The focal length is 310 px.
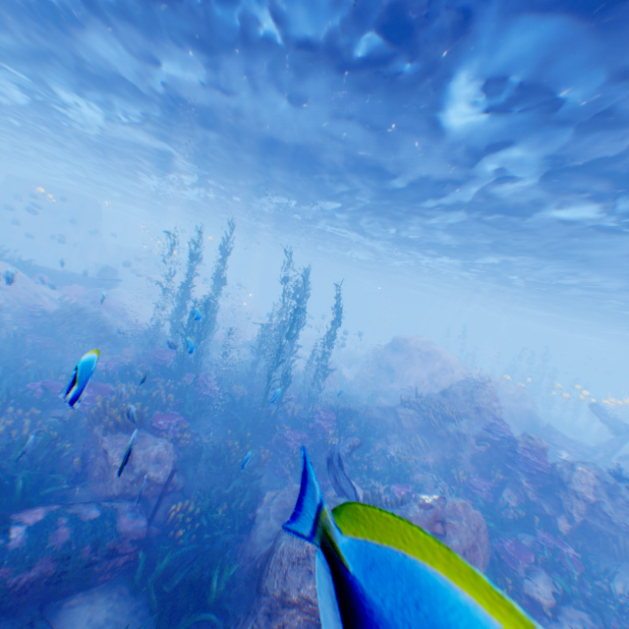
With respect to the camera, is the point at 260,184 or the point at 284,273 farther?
the point at 260,184

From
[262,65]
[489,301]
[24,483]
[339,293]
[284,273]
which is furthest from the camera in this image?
[489,301]

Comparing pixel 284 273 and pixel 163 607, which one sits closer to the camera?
pixel 163 607

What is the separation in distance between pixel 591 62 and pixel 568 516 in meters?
12.3

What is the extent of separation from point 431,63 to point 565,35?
8.97ft

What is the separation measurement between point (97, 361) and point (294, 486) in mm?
8573

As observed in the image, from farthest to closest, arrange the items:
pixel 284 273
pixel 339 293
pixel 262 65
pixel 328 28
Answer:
pixel 284 273
pixel 339 293
pixel 262 65
pixel 328 28

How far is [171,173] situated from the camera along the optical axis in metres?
24.4

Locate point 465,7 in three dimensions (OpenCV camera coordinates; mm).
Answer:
(3082, -6275, 6426)

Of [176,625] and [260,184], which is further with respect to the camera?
[260,184]

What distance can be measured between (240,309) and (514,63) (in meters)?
33.1

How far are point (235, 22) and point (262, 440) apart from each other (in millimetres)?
13682

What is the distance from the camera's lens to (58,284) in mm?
22453

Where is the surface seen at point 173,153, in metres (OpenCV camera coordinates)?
(-8.90, -10.14, 19.84)

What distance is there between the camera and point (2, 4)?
10.2 metres

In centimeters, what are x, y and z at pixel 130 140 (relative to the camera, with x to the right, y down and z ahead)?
(-1143, -1083, 1952)

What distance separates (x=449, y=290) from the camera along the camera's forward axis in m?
45.0

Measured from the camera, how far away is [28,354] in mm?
13570

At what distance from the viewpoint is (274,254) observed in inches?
2347

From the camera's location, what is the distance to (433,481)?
12602 millimetres

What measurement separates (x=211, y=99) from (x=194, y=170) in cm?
1072

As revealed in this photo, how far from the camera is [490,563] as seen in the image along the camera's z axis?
8.69 meters

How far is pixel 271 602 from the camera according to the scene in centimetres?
538
